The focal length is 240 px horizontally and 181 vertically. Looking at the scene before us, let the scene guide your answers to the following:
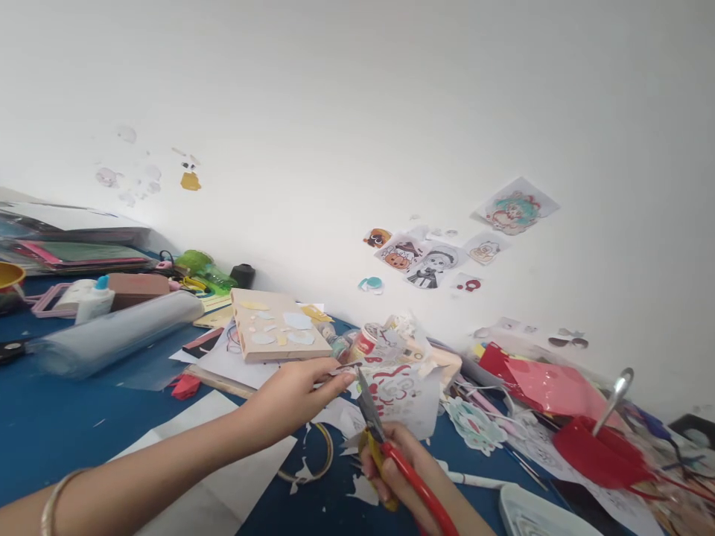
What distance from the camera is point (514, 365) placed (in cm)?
64.2

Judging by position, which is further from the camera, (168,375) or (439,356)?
(439,356)

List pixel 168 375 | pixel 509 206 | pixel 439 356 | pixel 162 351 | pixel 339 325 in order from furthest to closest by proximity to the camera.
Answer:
1. pixel 339 325
2. pixel 509 206
3. pixel 439 356
4. pixel 162 351
5. pixel 168 375

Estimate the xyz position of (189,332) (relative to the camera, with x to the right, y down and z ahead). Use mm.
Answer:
(-309, 159, 414)

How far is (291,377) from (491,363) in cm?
61.2

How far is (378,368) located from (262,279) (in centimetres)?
56.7

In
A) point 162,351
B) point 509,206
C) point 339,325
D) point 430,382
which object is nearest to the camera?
point 430,382

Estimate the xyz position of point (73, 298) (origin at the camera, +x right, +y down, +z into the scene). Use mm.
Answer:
(-476, 69, 362)

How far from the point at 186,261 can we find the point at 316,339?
488 millimetres

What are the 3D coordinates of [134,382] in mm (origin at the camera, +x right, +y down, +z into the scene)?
(-287, 196, 285)

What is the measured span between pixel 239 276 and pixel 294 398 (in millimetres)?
529

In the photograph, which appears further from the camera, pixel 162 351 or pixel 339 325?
pixel 339 325

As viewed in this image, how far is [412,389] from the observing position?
27.3cm

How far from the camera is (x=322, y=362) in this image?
9.27 inches

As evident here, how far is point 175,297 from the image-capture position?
423 millimetres

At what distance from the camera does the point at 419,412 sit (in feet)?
0.936

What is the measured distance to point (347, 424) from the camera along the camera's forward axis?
0.347 meters

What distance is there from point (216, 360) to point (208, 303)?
291 millimetres

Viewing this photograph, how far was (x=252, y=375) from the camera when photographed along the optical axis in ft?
1.055

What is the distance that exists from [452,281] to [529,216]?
26.6 centimetres

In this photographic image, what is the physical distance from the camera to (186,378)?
0.301m

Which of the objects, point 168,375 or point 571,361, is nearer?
point 168,375

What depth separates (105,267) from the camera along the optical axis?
48.7cm
